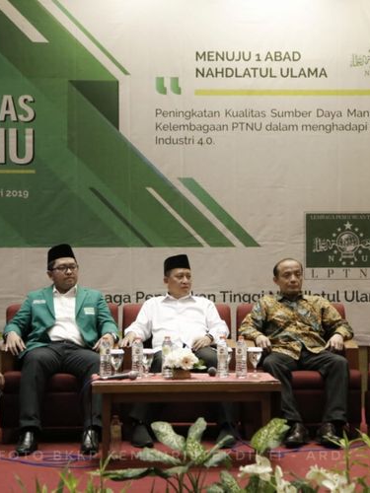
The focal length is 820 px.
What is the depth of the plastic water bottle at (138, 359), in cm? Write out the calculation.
Edges: (138, 339), (138, 375)
Actual size ≈ 18.6 cm
Apparent size = 375 - 339 = 36 px
Distance = focal length · actual size / apparent size = 820 · 18.6 / 36 = 423.7 cm
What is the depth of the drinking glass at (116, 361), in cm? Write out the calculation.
Edges: (117, 348), (117, 373)
Actual size ≈ 12.5 cm
Apparent size = 373 - 348 = 25 px
Distance = focal length · actual size / apparent size = 820 · 12.5 / 25 = 410.0 cm
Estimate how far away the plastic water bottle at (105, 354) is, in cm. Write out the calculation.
Edges: (104, 336), (103, 377)
Actual size ≈ 19.6 cm
Apparent size = √((104 - 103)² + (377 - 336)²) = 41 px
Distance = focal length · actual size / apparent size = 820 · 19.6 / 41 = 392.0 cm
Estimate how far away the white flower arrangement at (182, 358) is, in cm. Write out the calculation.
Edges: (163, 359), (198, 361)
Actual size ≈ 16.5 cm
Apparent size = √((198 - 163)² + (361 - 359)²) = 35 px
Distance = focal length · actual size / apparent size = 820 · 16.5 / 35 = 386.6 cm
